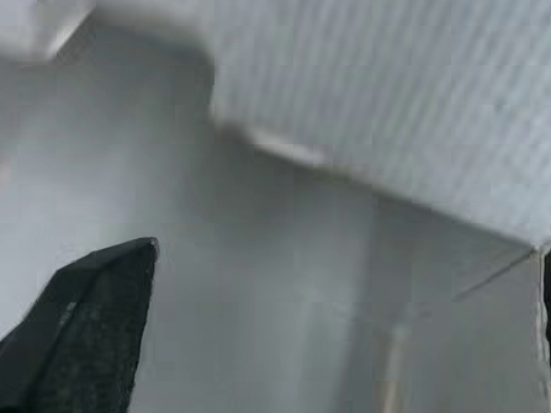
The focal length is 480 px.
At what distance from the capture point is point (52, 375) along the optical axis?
61 millimetres

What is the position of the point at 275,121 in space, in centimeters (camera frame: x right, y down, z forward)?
(0.0, -1.2, 6.9)

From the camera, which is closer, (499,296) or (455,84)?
(455,84)

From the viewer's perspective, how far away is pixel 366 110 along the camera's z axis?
2.57 inches

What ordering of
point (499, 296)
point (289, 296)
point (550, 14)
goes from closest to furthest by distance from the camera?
1. point (550, 14)
2. point (499, 296)
3. point (289, 296)

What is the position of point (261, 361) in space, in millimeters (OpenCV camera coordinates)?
(-4, 46, 145)

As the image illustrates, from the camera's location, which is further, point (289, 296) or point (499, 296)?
point (289, 296)

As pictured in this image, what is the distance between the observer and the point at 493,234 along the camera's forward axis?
83mm

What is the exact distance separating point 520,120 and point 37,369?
0.07 metres

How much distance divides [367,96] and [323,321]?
0.10 meters

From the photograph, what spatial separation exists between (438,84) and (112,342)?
62 millimetres

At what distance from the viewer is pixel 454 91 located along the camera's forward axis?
2.47 inches

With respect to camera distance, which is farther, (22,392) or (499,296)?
(499,296)

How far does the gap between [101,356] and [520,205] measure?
67 mm

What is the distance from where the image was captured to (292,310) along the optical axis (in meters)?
0.16

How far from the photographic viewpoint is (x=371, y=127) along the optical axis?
66 mm

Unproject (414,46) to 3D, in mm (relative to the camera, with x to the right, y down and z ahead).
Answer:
(18, -20, 62)

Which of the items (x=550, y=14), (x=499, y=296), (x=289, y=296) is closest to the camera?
(x=550, y=14)

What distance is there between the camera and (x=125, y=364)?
8.3 centimetres

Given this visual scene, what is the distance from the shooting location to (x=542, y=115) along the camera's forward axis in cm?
6.3

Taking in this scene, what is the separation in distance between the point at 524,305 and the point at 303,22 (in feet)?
0.20

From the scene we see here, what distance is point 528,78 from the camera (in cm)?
6.1
